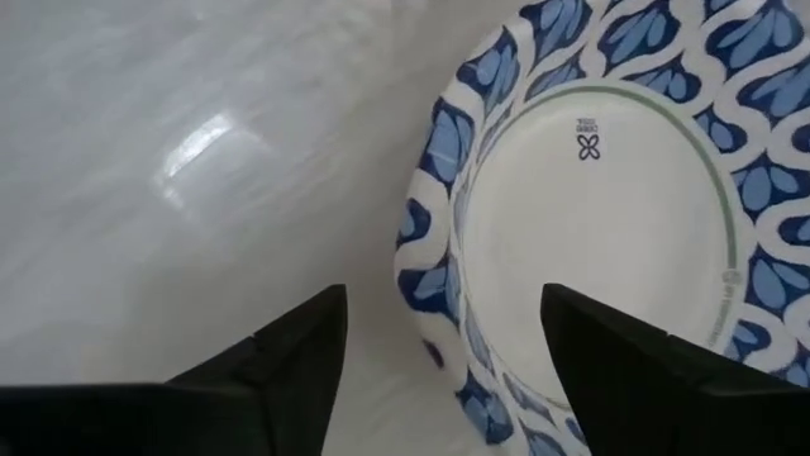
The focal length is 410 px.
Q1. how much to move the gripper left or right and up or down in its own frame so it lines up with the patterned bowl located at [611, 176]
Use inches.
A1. The gripper should go 2.8 in to the right and 0.8 in up.

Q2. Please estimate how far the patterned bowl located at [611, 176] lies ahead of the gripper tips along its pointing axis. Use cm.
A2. Roughly 6.3 cm.

